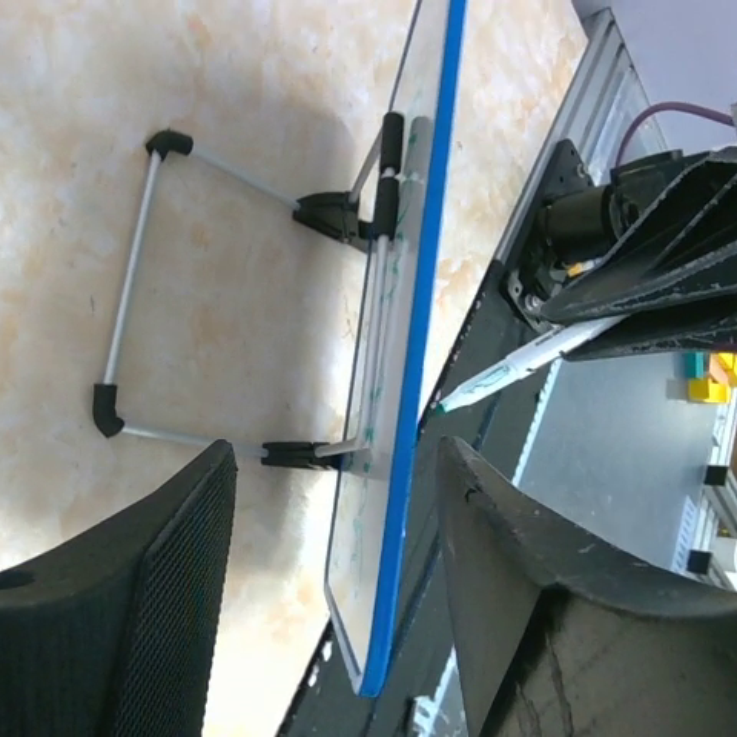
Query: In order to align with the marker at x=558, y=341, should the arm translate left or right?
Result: right
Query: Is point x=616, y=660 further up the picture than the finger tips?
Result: no
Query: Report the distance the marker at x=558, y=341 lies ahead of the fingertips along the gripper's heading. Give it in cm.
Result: around 7.7 cm
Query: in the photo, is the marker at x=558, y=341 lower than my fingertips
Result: no
